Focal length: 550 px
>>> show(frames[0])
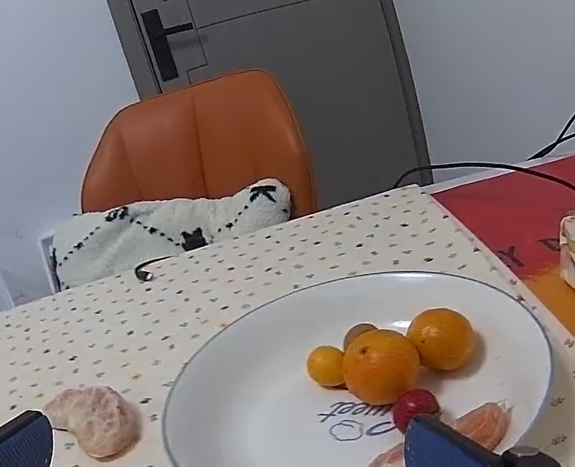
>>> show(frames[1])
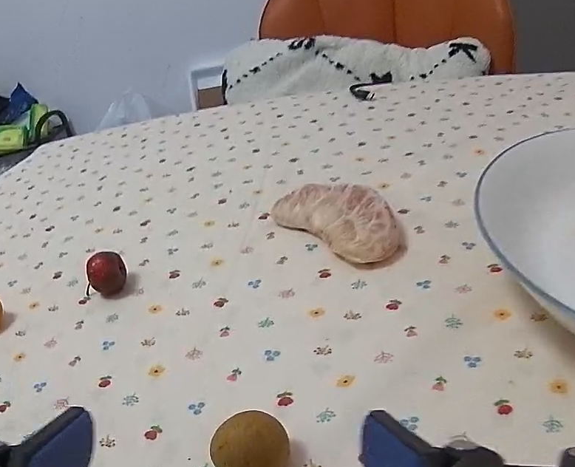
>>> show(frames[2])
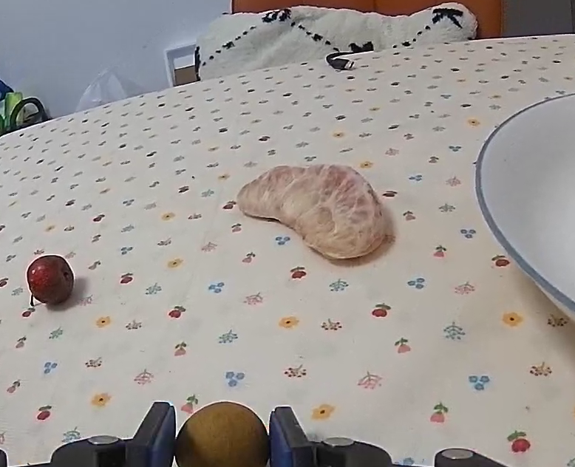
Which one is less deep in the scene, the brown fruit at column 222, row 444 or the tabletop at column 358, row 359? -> The brown fruit
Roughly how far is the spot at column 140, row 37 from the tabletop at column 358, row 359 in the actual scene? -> 1.76 meters
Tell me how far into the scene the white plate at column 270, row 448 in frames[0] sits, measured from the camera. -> 0.29 meters
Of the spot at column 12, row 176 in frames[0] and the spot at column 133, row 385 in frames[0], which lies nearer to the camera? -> The spot at column 133, row 385 in frames[0]
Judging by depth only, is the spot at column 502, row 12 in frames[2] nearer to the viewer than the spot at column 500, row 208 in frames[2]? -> No
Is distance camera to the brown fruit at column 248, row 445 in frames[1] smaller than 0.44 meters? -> Yes
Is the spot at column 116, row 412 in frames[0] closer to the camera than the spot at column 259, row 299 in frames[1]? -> No
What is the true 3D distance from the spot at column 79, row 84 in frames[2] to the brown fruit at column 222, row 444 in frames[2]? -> 1.94 meters
